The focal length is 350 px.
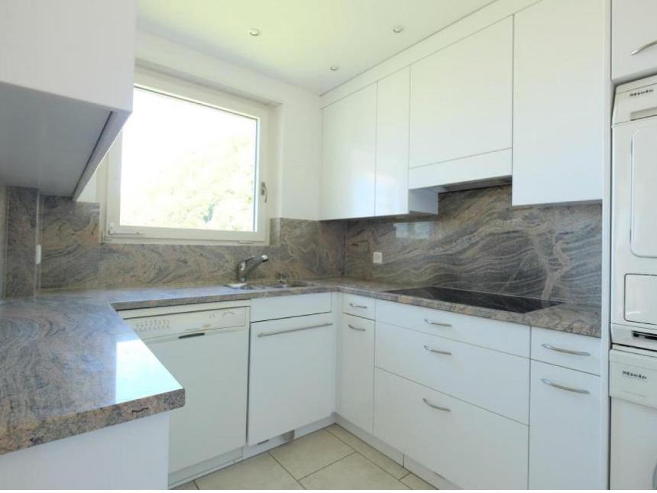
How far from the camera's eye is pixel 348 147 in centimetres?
268

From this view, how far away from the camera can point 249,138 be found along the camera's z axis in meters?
2.72

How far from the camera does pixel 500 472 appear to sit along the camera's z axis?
1.47 m

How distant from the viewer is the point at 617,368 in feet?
3.50

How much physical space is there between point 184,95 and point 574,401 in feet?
8.80

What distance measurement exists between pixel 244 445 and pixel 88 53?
1.94 m

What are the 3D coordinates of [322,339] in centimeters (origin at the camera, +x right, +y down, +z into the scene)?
(-4, 59, 221)

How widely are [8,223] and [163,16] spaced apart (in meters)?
1.33

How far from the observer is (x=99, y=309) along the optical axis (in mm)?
1345

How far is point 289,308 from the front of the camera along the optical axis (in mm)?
2068

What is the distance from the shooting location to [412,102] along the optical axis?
7.24ft

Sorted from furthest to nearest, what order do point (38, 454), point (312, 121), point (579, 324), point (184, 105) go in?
point (312, 121) > point (184, 105) > point (579, 324) > point (38, 454)

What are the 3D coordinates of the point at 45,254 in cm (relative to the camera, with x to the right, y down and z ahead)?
(-150, 4, 186)

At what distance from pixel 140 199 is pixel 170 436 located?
1.39 meters

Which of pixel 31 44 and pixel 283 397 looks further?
pixel 283 397

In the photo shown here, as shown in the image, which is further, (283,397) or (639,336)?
(283,397)

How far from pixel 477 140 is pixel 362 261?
141 centimetres

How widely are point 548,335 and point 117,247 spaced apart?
226cm

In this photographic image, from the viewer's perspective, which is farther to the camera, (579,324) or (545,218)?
(545,218)

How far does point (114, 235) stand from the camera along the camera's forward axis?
6.96 feet

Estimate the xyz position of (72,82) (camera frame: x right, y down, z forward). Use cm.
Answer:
(-39, -25, 54)

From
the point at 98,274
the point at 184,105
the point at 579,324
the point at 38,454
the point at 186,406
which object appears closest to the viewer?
the point at 38,454

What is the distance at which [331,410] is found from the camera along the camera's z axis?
227 cm
